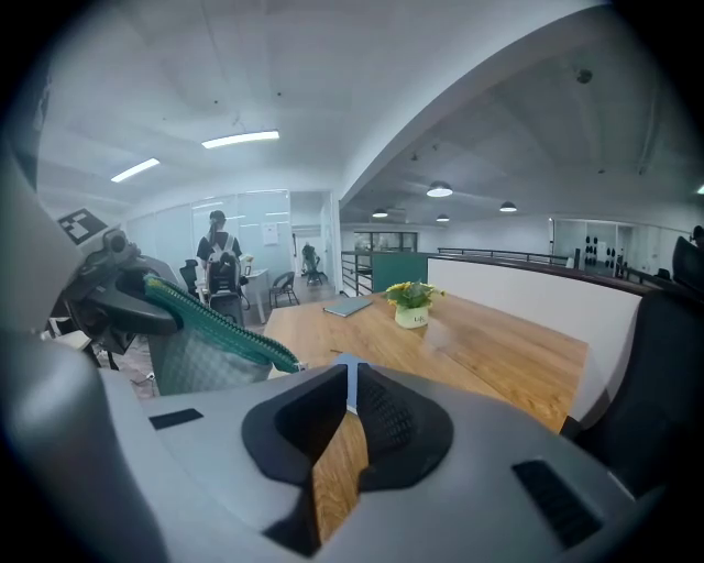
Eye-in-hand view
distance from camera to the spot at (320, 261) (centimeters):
477
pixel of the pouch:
(209, 326)
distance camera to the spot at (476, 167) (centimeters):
321
